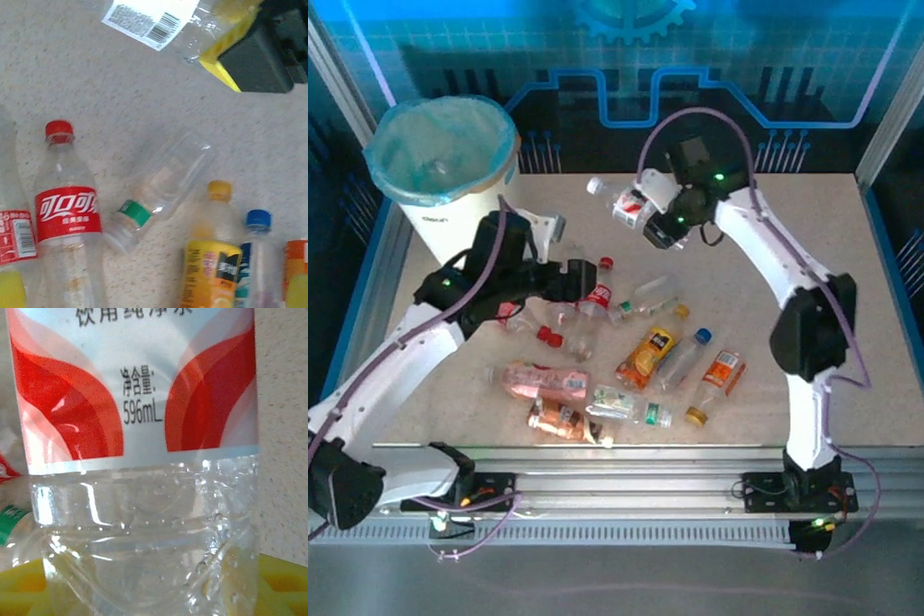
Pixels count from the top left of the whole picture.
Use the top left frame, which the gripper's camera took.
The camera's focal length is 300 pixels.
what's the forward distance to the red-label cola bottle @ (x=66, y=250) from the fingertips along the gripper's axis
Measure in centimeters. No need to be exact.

Estimated 15 centimeters.

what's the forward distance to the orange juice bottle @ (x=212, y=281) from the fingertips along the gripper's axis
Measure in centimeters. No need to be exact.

Estimated 16 centimeters.

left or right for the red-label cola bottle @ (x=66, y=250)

Left for the red-label cola bottle @ (x=66, y=250).

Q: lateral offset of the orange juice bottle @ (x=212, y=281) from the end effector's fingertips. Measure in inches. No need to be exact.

My estimate is 2 inches to the right.

